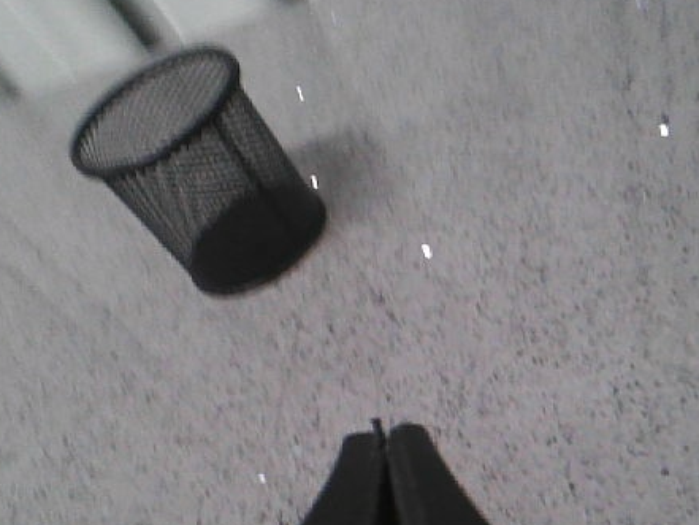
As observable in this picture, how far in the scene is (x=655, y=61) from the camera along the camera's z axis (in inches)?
14.98

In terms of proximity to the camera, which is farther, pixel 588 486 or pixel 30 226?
pixel 30 226

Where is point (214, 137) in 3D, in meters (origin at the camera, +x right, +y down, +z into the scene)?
(-0.059, -0.055, 0.344)

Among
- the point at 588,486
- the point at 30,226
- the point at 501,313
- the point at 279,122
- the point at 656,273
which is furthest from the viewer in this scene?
the point at 30,226

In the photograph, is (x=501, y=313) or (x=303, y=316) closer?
(x=501, y=313)

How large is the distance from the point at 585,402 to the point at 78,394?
25.9cm

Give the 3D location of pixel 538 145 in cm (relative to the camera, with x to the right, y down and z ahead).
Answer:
(9.3, -5.8, 37.8)

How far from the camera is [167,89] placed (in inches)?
15.94

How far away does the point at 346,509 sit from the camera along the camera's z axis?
8.8 cm

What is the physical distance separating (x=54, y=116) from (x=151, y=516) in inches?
17.17

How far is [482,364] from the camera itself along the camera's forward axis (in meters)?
0.307

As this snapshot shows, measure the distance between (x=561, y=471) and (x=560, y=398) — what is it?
29 mm

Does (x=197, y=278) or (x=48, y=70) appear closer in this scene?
(x=197, y=278)

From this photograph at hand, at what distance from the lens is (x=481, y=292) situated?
33.2 cm

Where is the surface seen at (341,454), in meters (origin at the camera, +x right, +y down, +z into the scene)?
(-0.001, 0.026, 0.104)

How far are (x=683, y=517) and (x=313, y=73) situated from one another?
1.235 feet

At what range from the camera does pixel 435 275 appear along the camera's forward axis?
352mm

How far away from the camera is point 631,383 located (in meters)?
0.273

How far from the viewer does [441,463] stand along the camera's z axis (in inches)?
3.90

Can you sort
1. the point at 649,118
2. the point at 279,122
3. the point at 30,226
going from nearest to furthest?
the point at 649,118 → the point at 279,122 → the point at 30,226

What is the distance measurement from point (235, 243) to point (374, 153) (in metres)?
0.101

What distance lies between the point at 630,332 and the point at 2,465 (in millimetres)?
306

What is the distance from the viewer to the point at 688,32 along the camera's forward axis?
38.3cm
